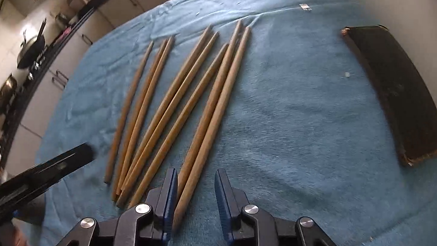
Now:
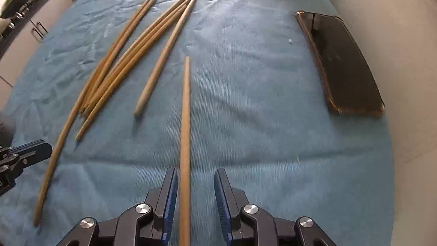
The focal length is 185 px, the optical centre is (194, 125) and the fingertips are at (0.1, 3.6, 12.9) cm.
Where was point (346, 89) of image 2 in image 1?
[415, 131]
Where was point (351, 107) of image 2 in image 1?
[421, 154]
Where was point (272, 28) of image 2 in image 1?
[321, 61]
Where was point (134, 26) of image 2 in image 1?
[156, 80]
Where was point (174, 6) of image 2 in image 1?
[198, 49]
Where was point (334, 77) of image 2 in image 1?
[402, 117]
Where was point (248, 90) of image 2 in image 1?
[315, 162]
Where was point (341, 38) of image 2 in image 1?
[396, 56]
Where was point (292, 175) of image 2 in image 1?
out of view
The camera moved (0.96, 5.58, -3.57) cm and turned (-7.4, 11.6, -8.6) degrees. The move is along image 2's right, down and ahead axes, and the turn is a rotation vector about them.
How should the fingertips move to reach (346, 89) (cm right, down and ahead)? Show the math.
In image 1: (415, 131)
Lens distortion: too large to triangulate
Depth by eye ≈ 13.4 cm
Right of the camera ≈ 15.1 cm
Down from the camera ≈ -3.6 cm
Offset = (right, down, depth) − fingertips = (15.1, -3.6, 13.4) − (0.1, 3.6, 12.9) = (15.0, -7.2, 0.5) cm
Is that point where the fingertips would close? no
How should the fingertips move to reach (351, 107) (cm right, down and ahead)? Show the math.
In image 1: (421, 154)
Lens distortion: too large to triangulate
Depth by eye ≈ 12.7 cm
Right of the camera ≈ 15.0 cm
Down from the camera ≈ -1.8 cm
Offset = (right, down, depth) − fingertips = (15.0, -1.8, 12.7) − (0.1, 3.6, 12.9) = (14.9, -5.4, -0.2) cm
Is that point where the fingertips would close? no
